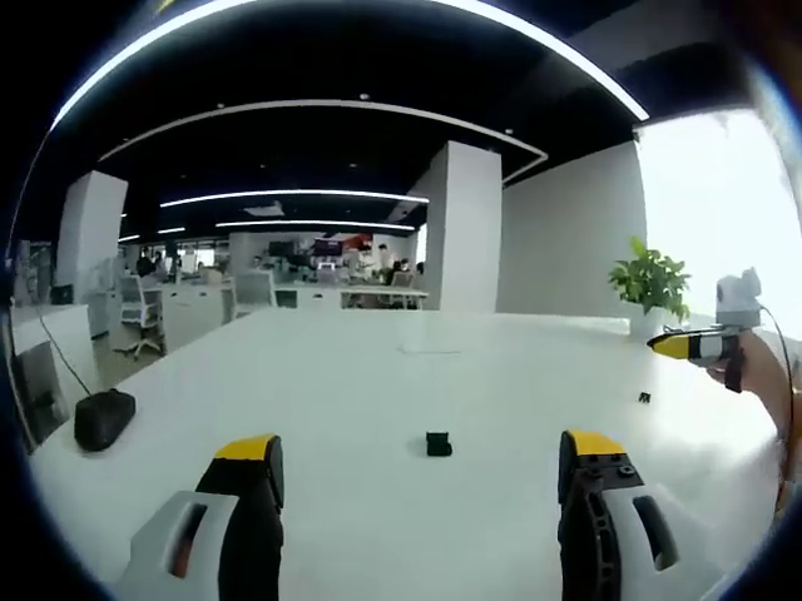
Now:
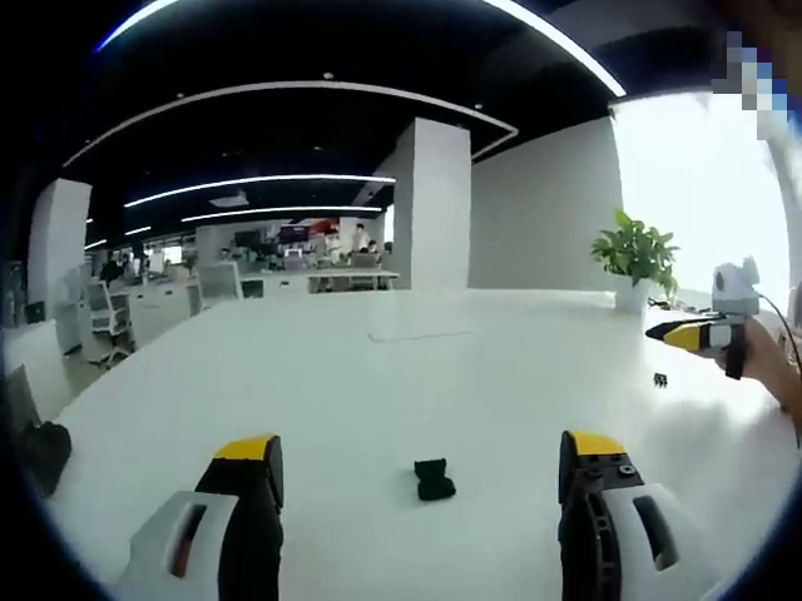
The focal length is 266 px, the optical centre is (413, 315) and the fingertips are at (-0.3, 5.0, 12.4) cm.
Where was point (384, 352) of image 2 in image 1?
[407, 365]
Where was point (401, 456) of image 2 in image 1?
[412, 453]
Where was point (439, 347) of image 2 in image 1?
[457, 360]
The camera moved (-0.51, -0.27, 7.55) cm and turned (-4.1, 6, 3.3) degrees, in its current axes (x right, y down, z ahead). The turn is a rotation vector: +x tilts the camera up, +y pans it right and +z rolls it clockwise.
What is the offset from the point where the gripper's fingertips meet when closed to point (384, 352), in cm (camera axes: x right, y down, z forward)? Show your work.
Match in image 1: (407, 365)
Lens distortion: small
Without the rotation = (407, 365) rotated by (4.1, -6, -3.3) degrees = (382, 347)
Disparity in y = 347 - 352 = -5 px, too small to triangulate
Estimated depth ≈ 33.7 cm
Right of the camera = (x - centre x) × depth / focal length = (384 - 413) × 33.7 / 266 = -3.7 cm
Down from the camera = (y - centre y) × depth / focal length = (352 - 315) × 33.7 / 266 = 4.7 cm
Offset = (right, down, depth) - fingertips = (-3.7, 4.7, 33.7) - (-0.3, 5.0, 12.4) = (-3.4, -0.3, 21.3) cm
Between the fingers? no
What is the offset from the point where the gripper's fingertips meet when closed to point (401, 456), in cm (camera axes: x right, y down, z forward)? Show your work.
Match in image 1: (412, 453)
Lens distortion: too large to triangulate
Estimated depth ≈ 15.3 cm
Right of the camera ≈ -0.7 cm
Down from the camera ≈ 9.0 cm
Offset = (right, down, depth) - fingertips = (-0.7, 9.0, 15.3) - (-0.3, 5.0, 12.4) = (-0.4, 4.0, 2.9) cm
Between the fingers? no
